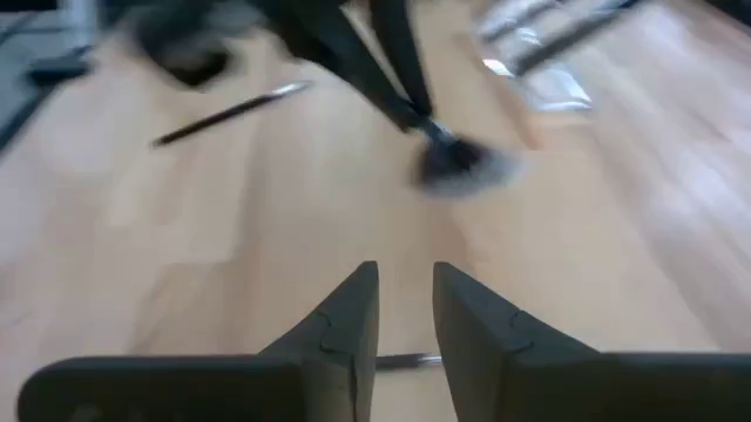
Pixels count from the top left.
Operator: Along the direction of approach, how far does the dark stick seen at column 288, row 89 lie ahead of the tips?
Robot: 0.264 m.
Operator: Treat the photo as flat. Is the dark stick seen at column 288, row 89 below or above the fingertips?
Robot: Above.
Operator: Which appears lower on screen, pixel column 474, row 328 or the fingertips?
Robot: Pixel column 474, row 328.
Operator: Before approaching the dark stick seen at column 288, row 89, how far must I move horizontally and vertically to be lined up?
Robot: 0.087 m to the left / 0.040 m up.
